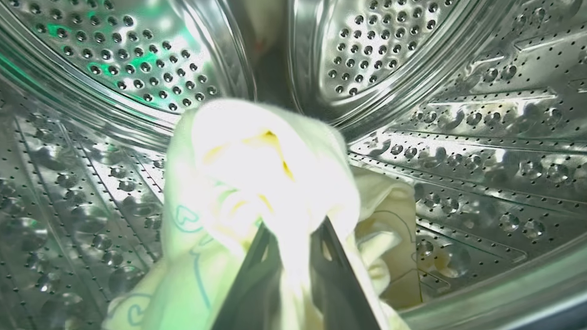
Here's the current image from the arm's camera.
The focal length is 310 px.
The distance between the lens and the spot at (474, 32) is 0.279 m.
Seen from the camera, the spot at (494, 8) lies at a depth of 0.266 m.
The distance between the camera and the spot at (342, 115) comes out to 0.336 m.
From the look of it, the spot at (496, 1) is 0.263 m from the camera.
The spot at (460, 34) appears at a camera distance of 0.284 m.
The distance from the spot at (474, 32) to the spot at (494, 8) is 0.024 m.
